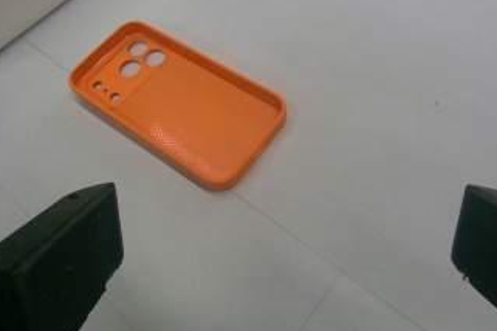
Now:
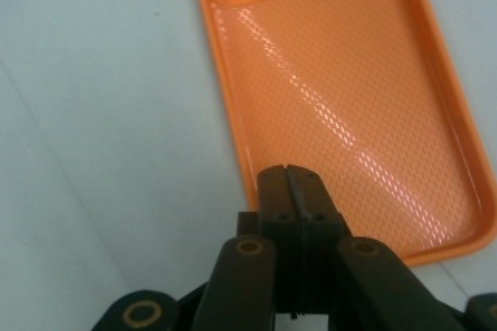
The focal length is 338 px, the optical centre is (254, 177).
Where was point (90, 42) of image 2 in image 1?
[36, 140]
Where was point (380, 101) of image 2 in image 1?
[198, 131]
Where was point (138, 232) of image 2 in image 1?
hidden
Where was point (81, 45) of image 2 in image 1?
[31, 142]
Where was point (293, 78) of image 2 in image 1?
[153, 131]
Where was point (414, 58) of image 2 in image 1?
[212, 107]
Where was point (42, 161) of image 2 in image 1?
[10, 211]
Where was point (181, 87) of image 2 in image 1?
[93, 150]
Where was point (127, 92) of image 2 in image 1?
[62, 160]
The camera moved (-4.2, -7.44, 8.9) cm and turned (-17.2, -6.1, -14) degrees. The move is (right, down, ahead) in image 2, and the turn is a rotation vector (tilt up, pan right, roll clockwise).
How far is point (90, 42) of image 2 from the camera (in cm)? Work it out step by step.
In image 1: (36, 140)
Lens distortion: small
With the camera's turn undone = (36, 140) rotated by (17.2, 6.1, 14) degrees = (93, -15)
Shift in y = -15 - 42 = -57 px
Pixels from centre = -15 - 177 = -192 px
Depth = (focal length * move down - pixels from centre * move ahead) / shift = (338 * (-7.44) - (-192) * 8.9) / (-57) = (-2514.72 - (-1708.8)) / (-57) = -805.92 / (-57) = 14.1 cm
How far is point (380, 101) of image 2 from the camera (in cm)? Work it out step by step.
In image 1: (198, 131)
Lens distortion: small
With the camera's turn undone = (198, 131) rotated by (17.2, 6.1, 14) degrees = (258, 13)
Shift in x = 258 - 380 = -122 px
Pixels from centre = 258 - 254 = 4 px
Depth = (focal length * move right - pixels from centre * move ahead) / shift = (338 * (-4.2) - 4 * 8.9) / (-122) = (-1419.6 - 35.6) / (-122) = -1455.2 / (-122) = 11.9 cm
